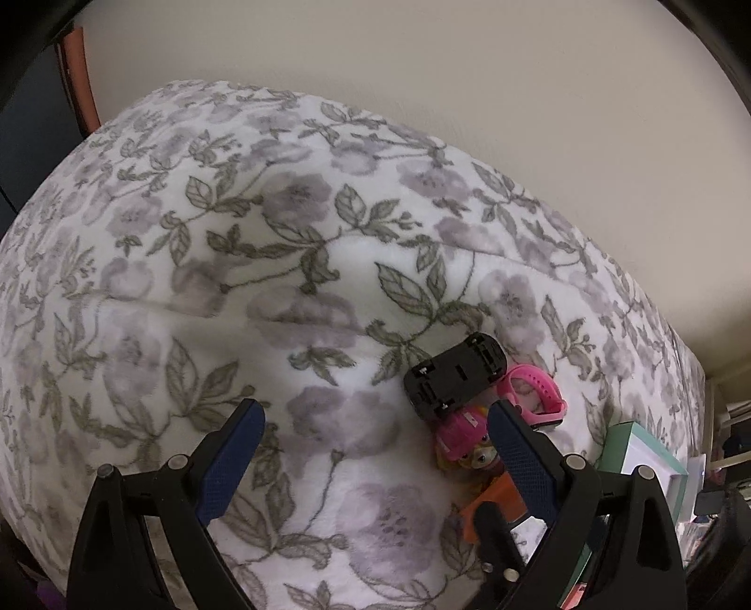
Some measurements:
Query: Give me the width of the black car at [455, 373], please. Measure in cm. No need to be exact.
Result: 3 cm
